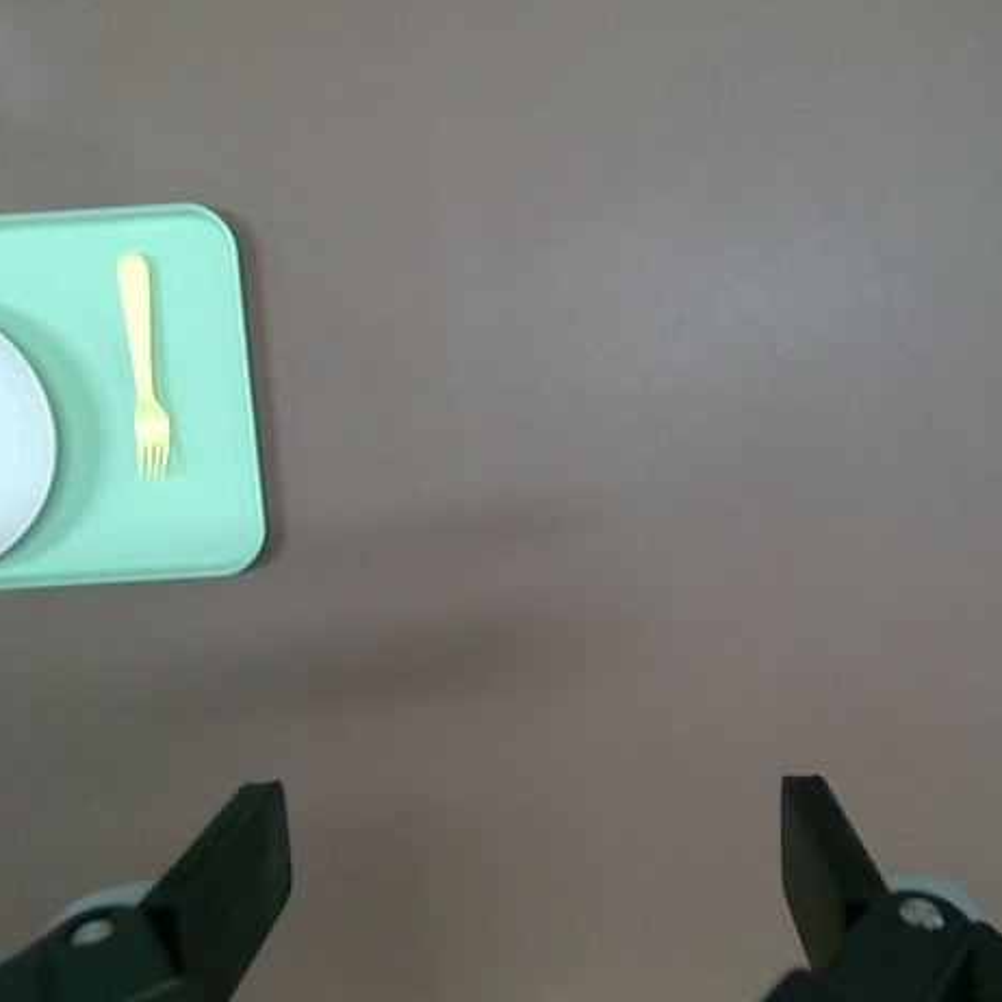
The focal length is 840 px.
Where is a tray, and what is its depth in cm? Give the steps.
Pixel: (33, 274)
Endpoints: (56, 214), (80, 582)
Size in pixels = √((80 - 56)² + (582 - 214)²) = 369 px
Real size ≈ 26.7 cm
Depth = focal length × real size / size in pixels = 840 × 26.7 / 369 = 60.8 cm
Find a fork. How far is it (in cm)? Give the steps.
Pixel: (135, 276)
Endpoints: (133, 254), (158, 476)
Size in pixels = √((158 - 133)² + (476 - 254)²) = 223 px
Real size ≈ 16.0 cm
Depth = focal length × real size / size in pixels = 840 × 16.0 / 223 = 60.3 cm
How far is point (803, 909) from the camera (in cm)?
13.2
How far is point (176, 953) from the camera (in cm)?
11.0
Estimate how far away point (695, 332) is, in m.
0.599
